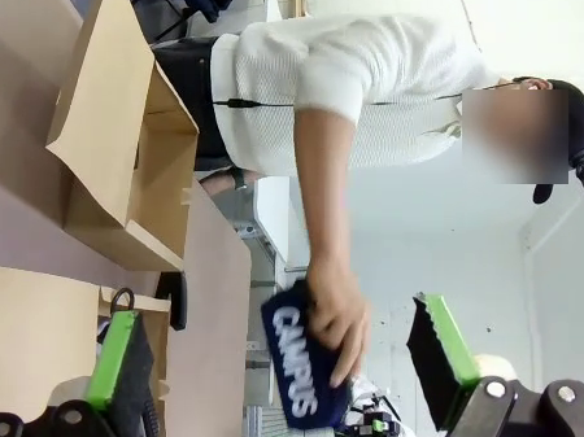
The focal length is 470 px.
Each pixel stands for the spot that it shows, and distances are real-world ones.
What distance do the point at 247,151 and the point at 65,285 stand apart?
628mm

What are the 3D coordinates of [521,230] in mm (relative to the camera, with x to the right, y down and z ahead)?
(2009, 120, 3801)

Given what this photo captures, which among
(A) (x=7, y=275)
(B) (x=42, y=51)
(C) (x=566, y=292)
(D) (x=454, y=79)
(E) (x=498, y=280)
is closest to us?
(A) (x=7, y=275)

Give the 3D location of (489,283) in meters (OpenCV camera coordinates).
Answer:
(1.652, 0.549, 3.676)

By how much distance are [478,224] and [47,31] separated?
3.836m

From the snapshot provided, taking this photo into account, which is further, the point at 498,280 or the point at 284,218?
the point at 498,280

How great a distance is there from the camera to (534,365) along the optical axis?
332.1 cm

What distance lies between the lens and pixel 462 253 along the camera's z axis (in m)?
3.822

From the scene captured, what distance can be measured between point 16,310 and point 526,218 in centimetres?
401.9

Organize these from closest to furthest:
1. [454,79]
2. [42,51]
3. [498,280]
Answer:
1. [42,51]
2. [454,79]
3. [498,280]

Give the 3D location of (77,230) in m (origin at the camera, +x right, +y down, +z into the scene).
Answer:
(-0.251, 0.016, 0.513)

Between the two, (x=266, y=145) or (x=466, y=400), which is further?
(x=266, y=145)

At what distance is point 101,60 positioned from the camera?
376 mm

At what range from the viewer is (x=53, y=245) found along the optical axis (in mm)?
494

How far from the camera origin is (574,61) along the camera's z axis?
2.526 metres

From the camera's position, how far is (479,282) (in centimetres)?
370.0

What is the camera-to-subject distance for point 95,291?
1.426 feet

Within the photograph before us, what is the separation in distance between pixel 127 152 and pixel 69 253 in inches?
5.97

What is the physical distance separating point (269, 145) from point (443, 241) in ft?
10.710

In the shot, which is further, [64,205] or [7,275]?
[64,205]

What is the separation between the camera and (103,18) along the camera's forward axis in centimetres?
36.5

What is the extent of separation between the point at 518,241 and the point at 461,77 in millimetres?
3389

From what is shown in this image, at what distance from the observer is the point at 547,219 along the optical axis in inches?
132.87
